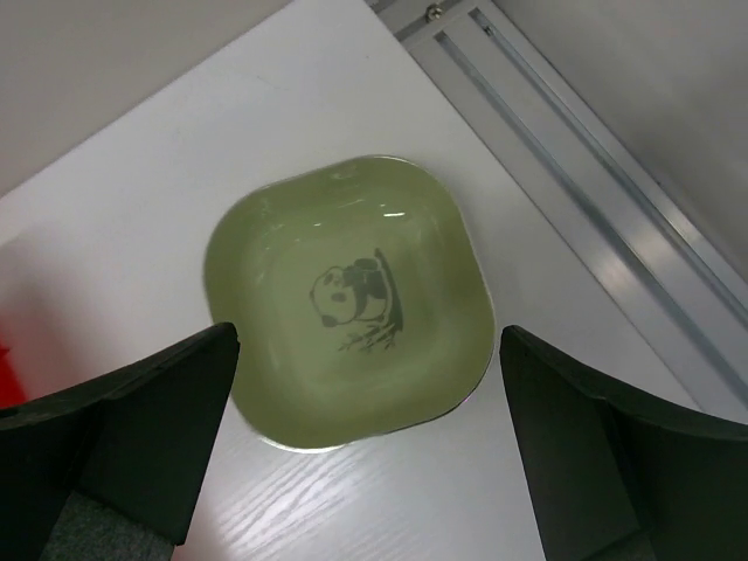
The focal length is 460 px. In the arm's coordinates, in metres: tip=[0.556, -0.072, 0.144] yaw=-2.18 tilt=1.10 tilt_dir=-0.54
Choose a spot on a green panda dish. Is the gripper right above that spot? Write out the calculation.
Green panda dish: pixel (352, 304)
Spot straight below the gripper: (403, 356)
Offset right in the image ≈ -0.030 m
Offset up in the image ≈ 0.030 m
Image right, in the arm's axes = (cos(yaw), sin(yaw)) = (cos(-2.18), sin(-2.18)) = (-0.572, -0.820)
Image up, in the arm's axes = (-sin(yaw), cos(yaw)) = (0.820, -0.572)
Move = offset right × image right + offset up × image up = -0.030 × (-0.572, -0.820) + 0.030 × (0.820, -0.572) = (0.042, 0.007) m
Goal = tip + move = (0.556, -0.072) + (0.042, 0.007) = (0.598, -0.065) m
Distance to move = √(0.042² + 0.007²) = 0.043 m
Lined up (within 0.02 m)? 0.043 ≥ 0.02, so no
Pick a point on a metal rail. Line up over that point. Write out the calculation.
Metal rail: pixel (561, 153)
Spot straight below the gripper: (403, 356)
Offset right in the image ≈ 0.101 m
Offset up in the image ≈ 0.130 m
Image right, in the arm's axes = (cos(yaw), sin(yaw)) = (cos(-2.18), sin(-2.18)) = (-0.572, -0.820)
Image up, in the arm's axes = (-sin(yaw), cos(yaw)) = (0.820, -0.572)
Move = offset right × image right + offset up × image up = 0.101 × (-0.572, -0.820) + 0.130 × (0.820, -0.572) = (0.049, -0.157) m
Goal = tip + move = (0.556, -0.072) + (0.049, -0.157) = (0.605, -0.229) m
Distance to move = √(0.049² + (-0.157)²) = 0.164 m
Lined up to begin with (within 0.02 m)? 0.164 ≥ 0.02, so no
